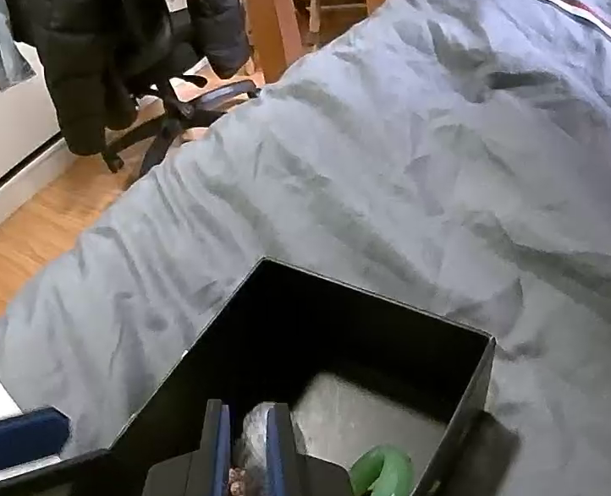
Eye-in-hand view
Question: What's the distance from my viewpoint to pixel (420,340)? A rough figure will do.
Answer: Pixel (420,340) sits about 22 cm away.

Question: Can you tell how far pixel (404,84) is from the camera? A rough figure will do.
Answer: Looks like 36 cm.

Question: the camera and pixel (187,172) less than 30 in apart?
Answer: Yep.

